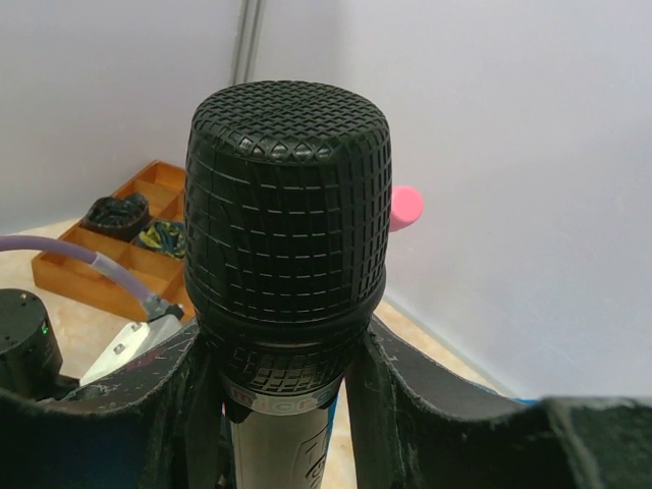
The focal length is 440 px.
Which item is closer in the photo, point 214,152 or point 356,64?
point 214,152

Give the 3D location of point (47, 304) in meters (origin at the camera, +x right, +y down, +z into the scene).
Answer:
(-0.366, 0.078, 0.554)

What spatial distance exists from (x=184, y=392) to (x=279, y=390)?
1.9 cm

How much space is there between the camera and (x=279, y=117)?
3.15 inches

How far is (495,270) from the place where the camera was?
0.664m

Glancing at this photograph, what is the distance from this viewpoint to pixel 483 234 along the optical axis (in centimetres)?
66.0

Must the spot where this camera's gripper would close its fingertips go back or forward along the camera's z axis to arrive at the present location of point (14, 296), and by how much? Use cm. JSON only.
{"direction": "forward", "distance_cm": 11.2}

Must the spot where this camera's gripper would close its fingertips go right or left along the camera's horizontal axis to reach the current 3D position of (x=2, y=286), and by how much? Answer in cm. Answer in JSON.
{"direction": "left", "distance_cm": 41.7}

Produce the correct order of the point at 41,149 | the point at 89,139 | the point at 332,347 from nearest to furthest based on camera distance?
the point at 332,347
the point at 41,149
the point at 89,139

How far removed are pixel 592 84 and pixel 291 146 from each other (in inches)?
22.78

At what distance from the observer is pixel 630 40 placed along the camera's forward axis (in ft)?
1.626

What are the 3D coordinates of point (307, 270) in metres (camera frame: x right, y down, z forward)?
(-0.004, 0.005, 0.083)

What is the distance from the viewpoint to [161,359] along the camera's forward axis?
0.089 metres

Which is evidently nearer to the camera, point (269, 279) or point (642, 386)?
point (269, 279)

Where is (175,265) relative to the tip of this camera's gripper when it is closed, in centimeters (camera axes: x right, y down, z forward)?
(-20.5, 0.9, 47.6)

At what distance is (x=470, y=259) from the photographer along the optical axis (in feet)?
2.248

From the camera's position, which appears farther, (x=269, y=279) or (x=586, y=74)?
(x=586, y=74)

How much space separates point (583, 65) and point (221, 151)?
58.6cm

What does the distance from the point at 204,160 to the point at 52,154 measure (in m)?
0.733

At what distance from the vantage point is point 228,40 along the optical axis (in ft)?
2.622

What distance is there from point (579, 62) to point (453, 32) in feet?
0.536

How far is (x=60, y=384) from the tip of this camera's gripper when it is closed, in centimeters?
21.7

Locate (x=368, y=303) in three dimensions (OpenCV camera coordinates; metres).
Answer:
(0.009, 0.013, 0.097)

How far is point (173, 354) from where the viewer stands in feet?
0.301

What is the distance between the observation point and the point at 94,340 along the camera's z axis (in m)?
0.530

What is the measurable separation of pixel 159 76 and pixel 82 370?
0.496 meters

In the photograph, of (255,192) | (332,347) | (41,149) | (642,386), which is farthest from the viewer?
(41,149)
